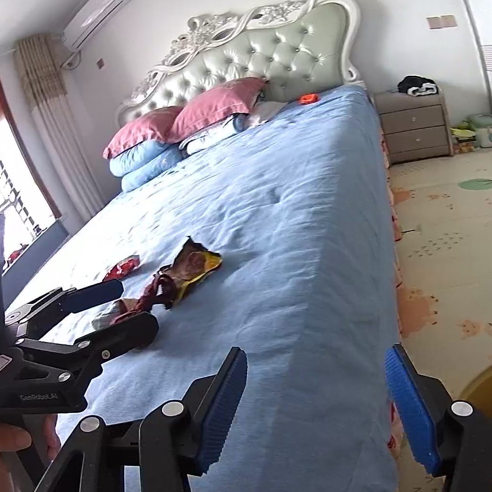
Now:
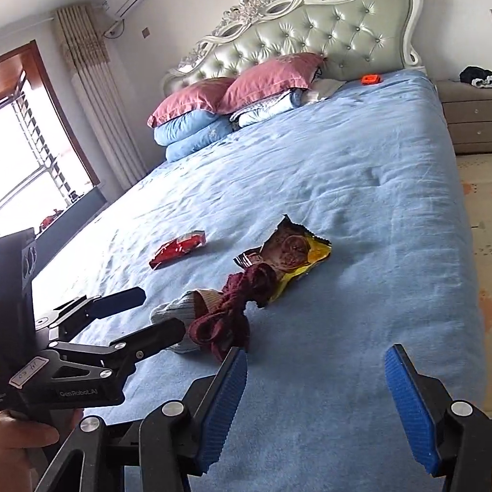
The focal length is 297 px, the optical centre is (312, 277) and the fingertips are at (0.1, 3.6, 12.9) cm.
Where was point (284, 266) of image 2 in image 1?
[187, 277]
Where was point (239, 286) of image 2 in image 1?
[148, 292]
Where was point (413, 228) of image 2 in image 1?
[288, 235]
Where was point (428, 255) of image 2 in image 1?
[292, 256]
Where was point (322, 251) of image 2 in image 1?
[214, 262]
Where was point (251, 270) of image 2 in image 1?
[155, 280]
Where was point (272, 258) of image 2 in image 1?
[180, 271]
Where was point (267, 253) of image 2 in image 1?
[176, 268]
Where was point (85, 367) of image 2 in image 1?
[45, 369]
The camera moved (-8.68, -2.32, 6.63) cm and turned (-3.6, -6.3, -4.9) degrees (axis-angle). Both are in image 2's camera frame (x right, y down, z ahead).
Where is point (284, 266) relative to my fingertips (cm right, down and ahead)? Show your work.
Same point in image 1: (187, 277)
Lens distortion: too large to triangulate
Depth: about 28.9 cm
Right of the camera = (x - centre x) * depth / focal length = (284 - 312) * 28.9 / 297 = -2.7 cm
Down from the camera = (y - centre y) * depth / focal length = (266 - 277) * 28.9 / 297 = -1.1 cm
Offset = (right, down, depth) - fingertips = (-2.7, -1.1, 28.9) - (0.1, 3.6, 12.9) = (-2.8, -4.7, 16.0) cm
Would the fingertips close on that exact spot? no
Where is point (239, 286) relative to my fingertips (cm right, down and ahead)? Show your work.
Same point in image 1: (148, 292)
Lens distortion: too large to triangulate
Depth: about 24.2 cm
Right of the camera: about -6.1 cm
Down from the camera: about 0.7 cm
Offset = (right, down, depth) - fingertips = (-6.1, 0.7, 24.2) - (0.1, 3.6, 12.9) = (-6.2, -2.9, 11.3) cm
Would the fingertips close on that exact spot? no
